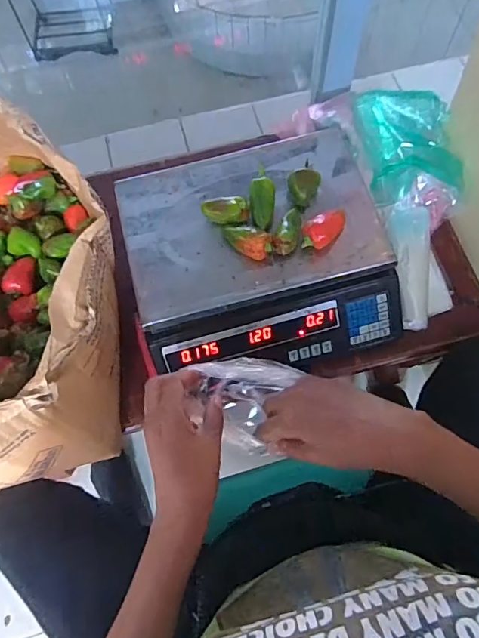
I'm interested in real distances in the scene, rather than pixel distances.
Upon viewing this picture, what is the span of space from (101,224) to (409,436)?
15.24 inches

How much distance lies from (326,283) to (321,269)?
19 mm

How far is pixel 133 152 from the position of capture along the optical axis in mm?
1234

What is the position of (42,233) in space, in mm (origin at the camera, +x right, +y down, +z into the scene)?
(-282, -123, 661)

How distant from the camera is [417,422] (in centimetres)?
37.1

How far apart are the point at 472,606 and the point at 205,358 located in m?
0.41

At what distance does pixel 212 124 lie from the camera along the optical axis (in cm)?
125.4

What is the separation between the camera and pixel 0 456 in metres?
0.44

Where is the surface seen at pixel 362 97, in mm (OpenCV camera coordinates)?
(188, -339, 701)

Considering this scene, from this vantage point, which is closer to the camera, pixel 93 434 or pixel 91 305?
pixel 91 305

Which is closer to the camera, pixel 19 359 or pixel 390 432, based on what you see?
pixel 390 432

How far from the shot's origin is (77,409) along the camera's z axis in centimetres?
50.1

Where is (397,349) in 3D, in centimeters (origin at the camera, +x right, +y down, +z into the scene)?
(22.7, 4.4, 66.2)

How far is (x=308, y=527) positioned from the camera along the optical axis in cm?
47.3

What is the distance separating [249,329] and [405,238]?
11.06 inches

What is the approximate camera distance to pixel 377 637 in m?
0.26

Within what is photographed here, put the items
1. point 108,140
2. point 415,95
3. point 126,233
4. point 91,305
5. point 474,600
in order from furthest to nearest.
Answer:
point 108,140 > point 415,95 > point 126,233 > point 91,305 > point 474,600

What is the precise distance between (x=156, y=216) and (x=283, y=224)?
175 mm

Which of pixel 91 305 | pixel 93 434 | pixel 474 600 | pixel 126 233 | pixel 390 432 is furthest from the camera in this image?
pixel 126 233

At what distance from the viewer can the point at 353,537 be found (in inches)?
18.26

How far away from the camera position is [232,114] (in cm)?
124.5

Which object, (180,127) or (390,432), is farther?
(180,127)
